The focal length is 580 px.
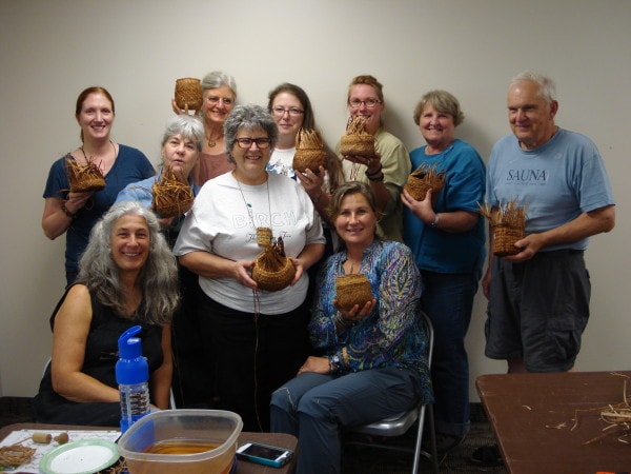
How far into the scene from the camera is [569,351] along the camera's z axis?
2.36m

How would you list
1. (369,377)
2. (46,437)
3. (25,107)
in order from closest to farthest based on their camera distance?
(46,437), (369,377), (25,107)

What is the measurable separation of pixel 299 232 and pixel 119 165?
97cm

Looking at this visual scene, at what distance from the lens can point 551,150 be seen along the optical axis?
2.32 metres

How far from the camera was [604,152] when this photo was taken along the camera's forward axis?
3.02 metres

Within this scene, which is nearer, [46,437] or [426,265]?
[46,437]

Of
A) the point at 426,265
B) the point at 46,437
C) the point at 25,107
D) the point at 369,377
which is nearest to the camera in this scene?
the point at 46,437

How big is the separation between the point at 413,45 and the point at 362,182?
996 millimetres

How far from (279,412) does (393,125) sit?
163cm

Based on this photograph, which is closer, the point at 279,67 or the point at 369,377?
the point at 369,377

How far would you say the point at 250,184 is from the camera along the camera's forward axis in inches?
92.5

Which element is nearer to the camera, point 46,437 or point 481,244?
point 46,437

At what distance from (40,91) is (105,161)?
87 centimetres

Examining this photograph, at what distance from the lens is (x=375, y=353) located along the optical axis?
7.48ft

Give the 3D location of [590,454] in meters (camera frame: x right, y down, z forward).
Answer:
(0.62, 0.49, 1.30)

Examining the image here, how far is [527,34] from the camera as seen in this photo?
296 centimetres

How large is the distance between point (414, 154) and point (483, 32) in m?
0.74

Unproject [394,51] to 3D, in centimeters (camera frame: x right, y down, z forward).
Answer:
(41, -97, 301)

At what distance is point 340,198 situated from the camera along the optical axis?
240 centimetres

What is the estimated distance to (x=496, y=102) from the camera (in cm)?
301

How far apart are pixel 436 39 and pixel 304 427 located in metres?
2.03

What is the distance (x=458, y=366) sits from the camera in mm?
2783

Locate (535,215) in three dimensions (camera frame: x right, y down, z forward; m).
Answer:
(0.89, -0.09, 2.34)
